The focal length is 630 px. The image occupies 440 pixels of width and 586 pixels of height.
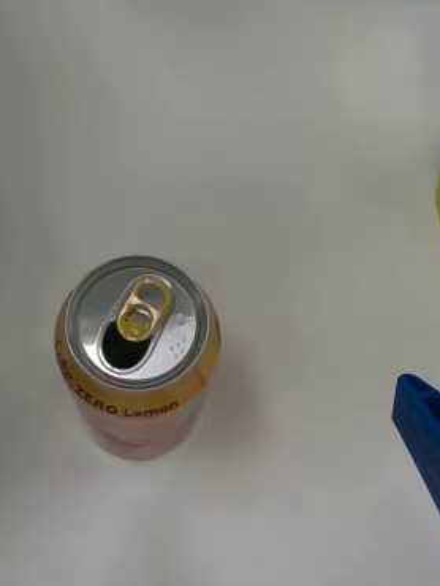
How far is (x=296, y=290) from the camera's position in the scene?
1.274 ft

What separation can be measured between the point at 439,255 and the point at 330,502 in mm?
171

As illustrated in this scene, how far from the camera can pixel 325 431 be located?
35.5cm

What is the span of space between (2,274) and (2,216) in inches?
1.62

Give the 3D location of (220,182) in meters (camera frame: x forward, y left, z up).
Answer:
(0.414, 0.000, 0.074)

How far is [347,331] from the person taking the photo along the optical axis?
1.249ft

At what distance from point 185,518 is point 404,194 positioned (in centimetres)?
25.0

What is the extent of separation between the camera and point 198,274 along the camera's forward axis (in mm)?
383

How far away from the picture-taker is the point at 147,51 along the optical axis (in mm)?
454

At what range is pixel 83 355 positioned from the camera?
0.23 meters

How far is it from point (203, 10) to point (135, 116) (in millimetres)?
125

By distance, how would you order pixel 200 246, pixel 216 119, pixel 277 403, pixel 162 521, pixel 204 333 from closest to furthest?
pixel 204 333 < pixel 162 521 < pixel 277 403 < pixel 200 246 < pixel 216 119

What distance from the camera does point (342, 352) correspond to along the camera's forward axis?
1.231 feet

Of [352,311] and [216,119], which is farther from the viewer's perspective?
[216,119]

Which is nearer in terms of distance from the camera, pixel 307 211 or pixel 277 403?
pixel 277 403

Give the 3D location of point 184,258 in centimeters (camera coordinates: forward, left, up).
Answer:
(38.7, 2.2, 2.2)

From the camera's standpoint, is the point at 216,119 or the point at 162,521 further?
the point at 216,119

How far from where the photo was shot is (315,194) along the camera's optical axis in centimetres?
41.9

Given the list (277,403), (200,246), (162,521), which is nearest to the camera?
(162,521)

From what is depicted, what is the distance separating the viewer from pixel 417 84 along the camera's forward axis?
0.47m

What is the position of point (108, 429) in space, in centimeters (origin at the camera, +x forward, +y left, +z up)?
(26.8, 4.7, -5.7)

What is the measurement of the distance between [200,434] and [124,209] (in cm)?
14.6

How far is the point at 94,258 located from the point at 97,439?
0.11 metres
